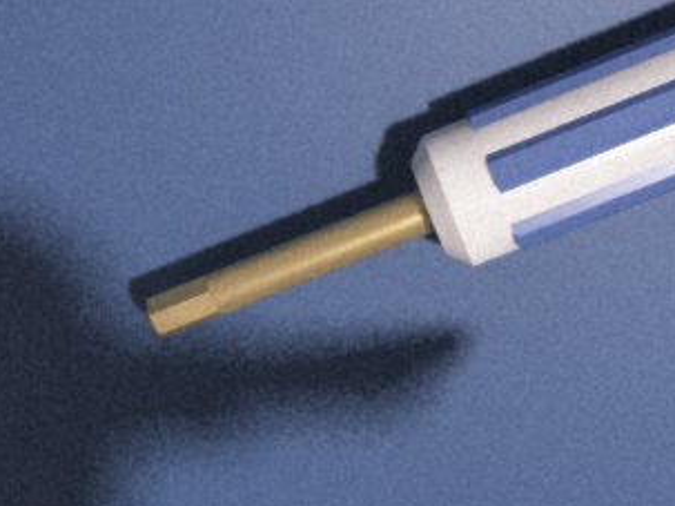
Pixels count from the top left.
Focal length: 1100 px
Q1. quick q: the screwdriver at column 609, row 134 under 0.3 meters from the cam? Write 1 for yes and 0 for no.
A1. 1

Q2. quick q: the point at column 379, row 10 under 0.3 meters from the cam? Write 1 for yes and 0 for no.
A2. 1

Q3. quick q: the point at column 208, row 125 under 0.077 meters from the cam? Write 1 for yes and 0 for no.
A3. 0

Q4. quick q: the point at column 551, row 261 under 0.3 meters from the cam? Write 1 for yes and 0 for no.
A4. 1

